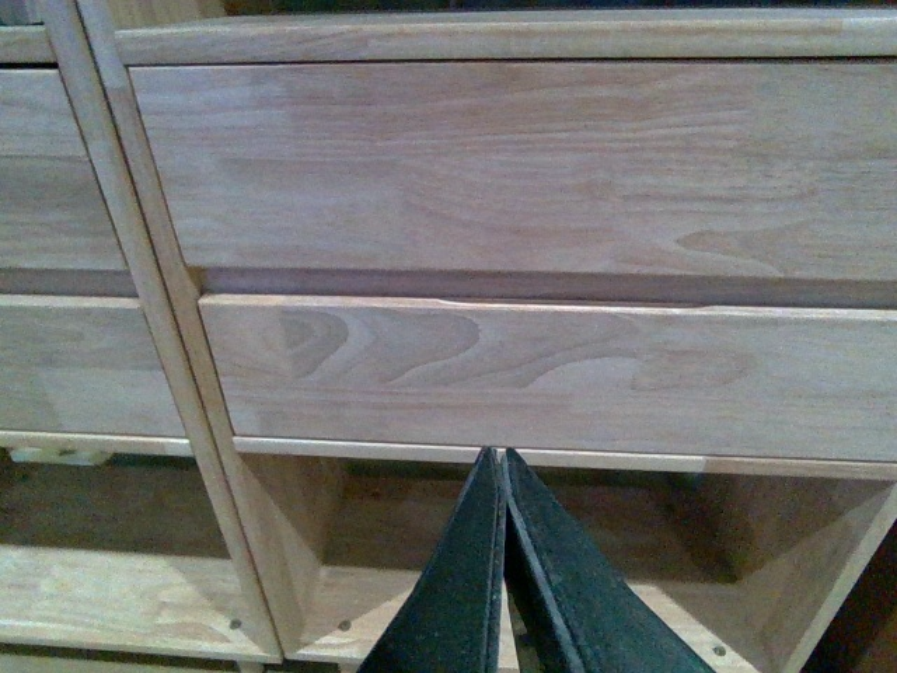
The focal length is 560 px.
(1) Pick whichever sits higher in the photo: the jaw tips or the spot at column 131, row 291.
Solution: the spot at column 131, row 291
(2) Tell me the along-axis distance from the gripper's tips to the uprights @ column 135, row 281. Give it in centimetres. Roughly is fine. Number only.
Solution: 29
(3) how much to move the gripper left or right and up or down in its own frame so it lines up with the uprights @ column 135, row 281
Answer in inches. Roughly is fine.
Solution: 9 to the left, then 4 down
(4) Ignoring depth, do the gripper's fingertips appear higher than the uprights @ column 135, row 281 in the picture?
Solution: no
